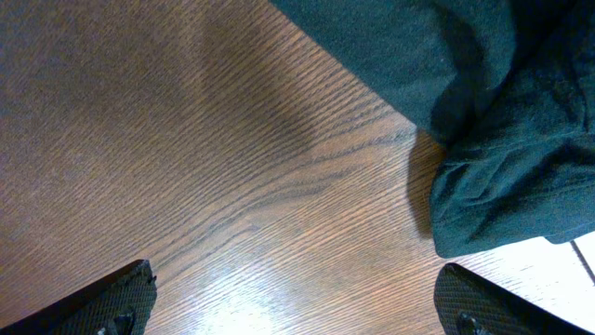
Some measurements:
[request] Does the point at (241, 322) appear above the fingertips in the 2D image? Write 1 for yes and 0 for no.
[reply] 0
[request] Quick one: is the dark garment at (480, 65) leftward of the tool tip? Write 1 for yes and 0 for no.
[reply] 0
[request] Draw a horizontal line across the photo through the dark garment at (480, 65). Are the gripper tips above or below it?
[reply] below
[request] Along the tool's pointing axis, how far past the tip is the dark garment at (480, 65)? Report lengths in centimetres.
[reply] 4.7
